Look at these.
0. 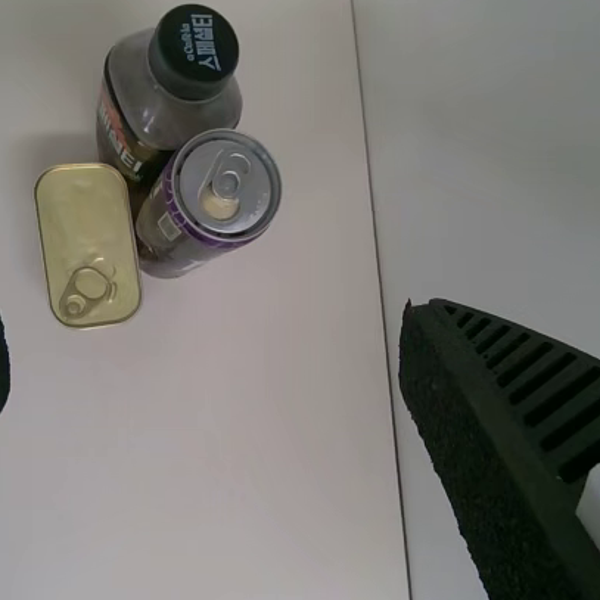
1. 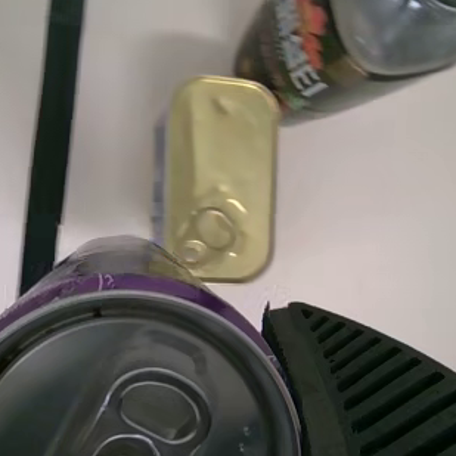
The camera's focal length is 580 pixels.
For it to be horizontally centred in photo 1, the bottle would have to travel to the left.
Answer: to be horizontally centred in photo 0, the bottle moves right.
